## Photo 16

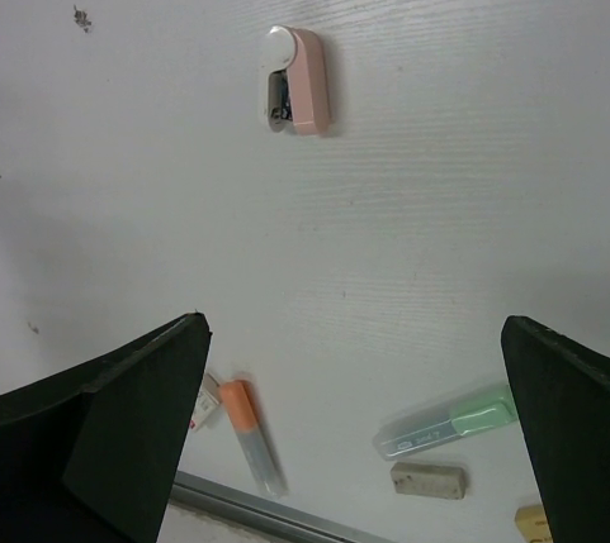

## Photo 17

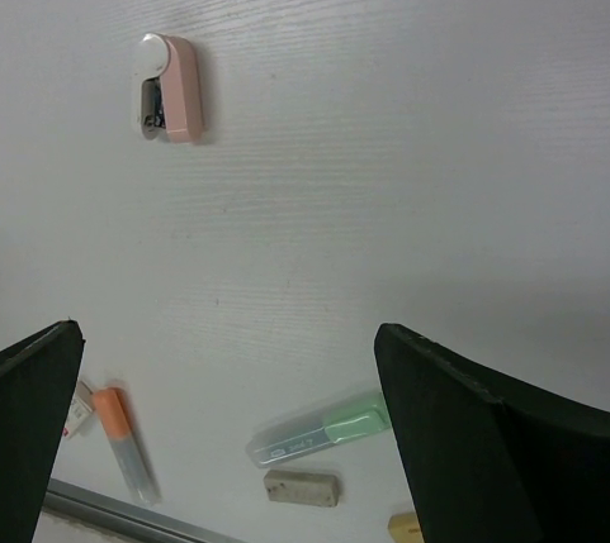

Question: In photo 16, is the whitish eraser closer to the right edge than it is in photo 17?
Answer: yes

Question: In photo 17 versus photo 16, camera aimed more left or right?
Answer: right

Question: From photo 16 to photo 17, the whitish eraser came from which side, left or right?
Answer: right

